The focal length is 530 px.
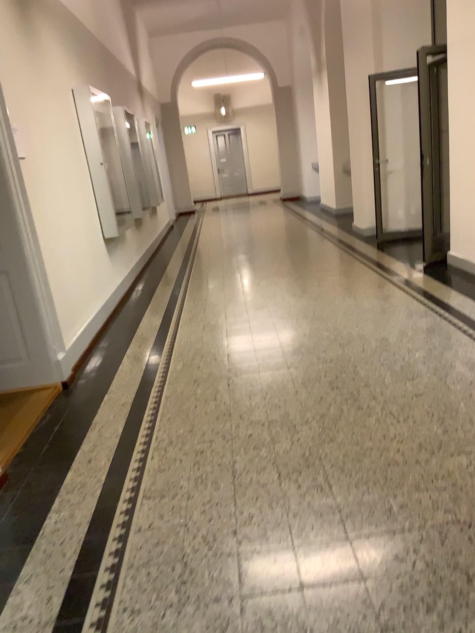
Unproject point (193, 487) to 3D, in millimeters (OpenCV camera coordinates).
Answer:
(-199, 755, 2312)

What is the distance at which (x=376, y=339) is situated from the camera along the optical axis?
3746 mm

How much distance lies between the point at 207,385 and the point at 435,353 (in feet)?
4.82

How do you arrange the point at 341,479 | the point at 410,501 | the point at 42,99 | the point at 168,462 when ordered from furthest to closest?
the point at 42,99 > the point at 168,462 > the point at 341,479 > the point at 410,501

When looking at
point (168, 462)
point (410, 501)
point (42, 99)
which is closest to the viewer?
point (410, 501)

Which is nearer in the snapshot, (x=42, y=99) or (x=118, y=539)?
(x=118, y=539)

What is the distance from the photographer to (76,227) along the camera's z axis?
4.68m

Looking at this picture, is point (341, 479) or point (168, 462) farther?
point (168, 462)

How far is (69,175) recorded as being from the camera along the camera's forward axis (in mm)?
4668

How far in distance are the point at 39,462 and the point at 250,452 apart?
3.52 feet

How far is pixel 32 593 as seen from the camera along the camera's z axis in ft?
6.04

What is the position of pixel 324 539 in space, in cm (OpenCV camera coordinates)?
(31, 81, 191)

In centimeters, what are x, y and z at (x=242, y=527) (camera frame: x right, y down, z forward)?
(2, 81, 202)

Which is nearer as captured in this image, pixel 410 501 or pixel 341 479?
pixel 410 501

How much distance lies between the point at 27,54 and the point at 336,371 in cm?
327

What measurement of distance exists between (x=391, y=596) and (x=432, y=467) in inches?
28.5

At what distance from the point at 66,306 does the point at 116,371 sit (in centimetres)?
78

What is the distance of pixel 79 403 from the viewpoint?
10.9 feet

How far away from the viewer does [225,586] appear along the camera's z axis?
1.75m

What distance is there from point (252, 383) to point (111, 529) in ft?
4.59

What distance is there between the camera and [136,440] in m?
2.79

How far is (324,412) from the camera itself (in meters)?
2.81

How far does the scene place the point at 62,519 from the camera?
2215 millimetres
